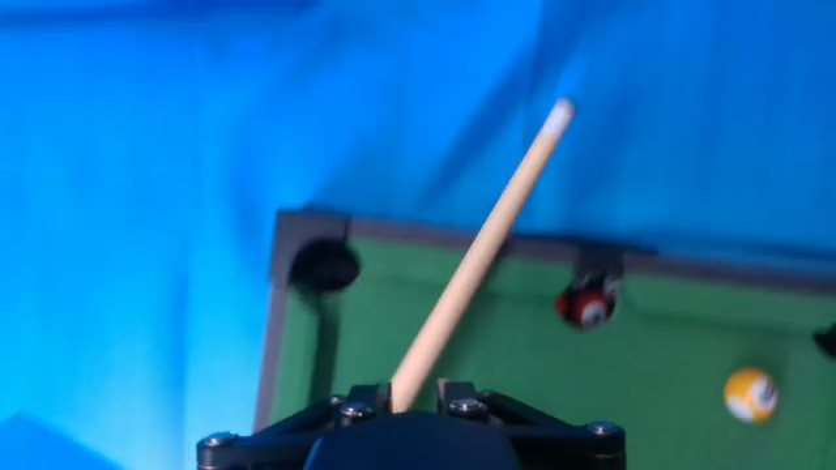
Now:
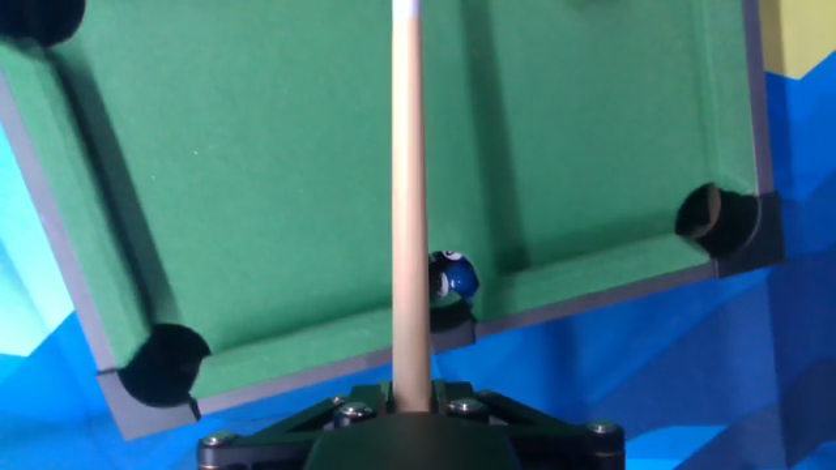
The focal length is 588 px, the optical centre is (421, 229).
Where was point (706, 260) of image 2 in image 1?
out of view
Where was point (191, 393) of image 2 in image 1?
out of view
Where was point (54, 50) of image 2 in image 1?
[322, 302]
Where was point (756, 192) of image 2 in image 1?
out of view
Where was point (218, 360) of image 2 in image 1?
out of view
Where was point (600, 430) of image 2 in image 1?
on the gripper
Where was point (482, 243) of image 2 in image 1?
out of view
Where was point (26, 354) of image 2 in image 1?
out of view
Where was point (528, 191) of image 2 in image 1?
out of view
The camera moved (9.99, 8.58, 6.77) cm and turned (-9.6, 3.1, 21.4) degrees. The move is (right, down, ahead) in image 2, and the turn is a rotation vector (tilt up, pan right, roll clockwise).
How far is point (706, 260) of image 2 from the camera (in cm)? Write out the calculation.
Match in image 1: out of view, so can't triangulate
Depth ~ 31.0 cm
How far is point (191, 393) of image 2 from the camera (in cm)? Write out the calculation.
Match in image 1: out of view, so can't triangulate
Depth ~ 29.7 cm
